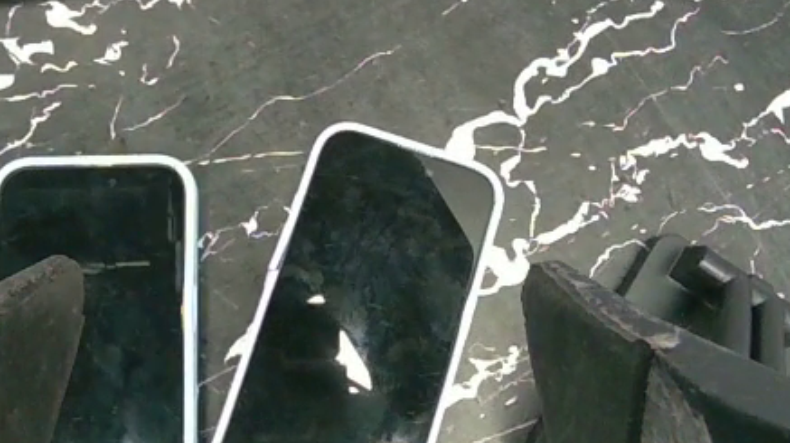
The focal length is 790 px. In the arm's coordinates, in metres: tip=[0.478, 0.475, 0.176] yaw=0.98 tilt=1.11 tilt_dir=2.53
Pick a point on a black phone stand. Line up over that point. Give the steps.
Black phone stand: pixel (682, 282)
Spot straight below the gripper: (297, 320)
Error right in the image ~ 0.145 m
Error up in the image ~ 0.014 m
Image right, in the arm's axes = (cos(yaw), sin(yaw)) = (cos(0.98), sin(0.98)) = (0.557, 0.830)
Image up, in the arm's axes = (-sin(yaw), cos(yaw)) = (-0.830, 0.557)
Move = error right * image right + error up * image up = 0.145 * (0.557, 0.830) + 0.014 * (-0.830, 0.557) = (0.069, 0.128) m
New position = tip + move = (0.478, 0.475) + (0.069, 0.128) = (0.547, 0.603) m
Length of the move = sqrt(0.069**2 + 0.128**2) = 0.145 m
Already lined up (within 0.02 m)? 0.145 >= 0.02, so no
